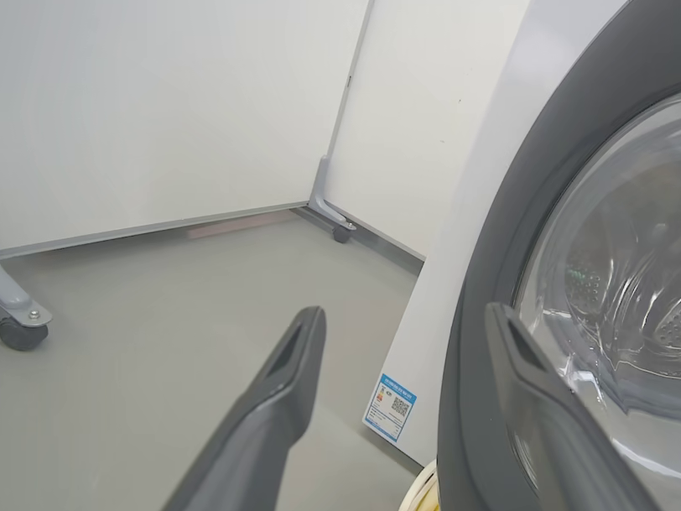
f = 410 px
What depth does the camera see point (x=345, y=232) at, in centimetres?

119.7

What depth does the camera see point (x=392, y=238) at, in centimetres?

112.9

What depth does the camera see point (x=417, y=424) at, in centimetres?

56.2

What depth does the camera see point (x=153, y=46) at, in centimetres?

75.5

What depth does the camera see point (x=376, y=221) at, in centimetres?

115.1

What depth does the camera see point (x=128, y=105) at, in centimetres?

78.5

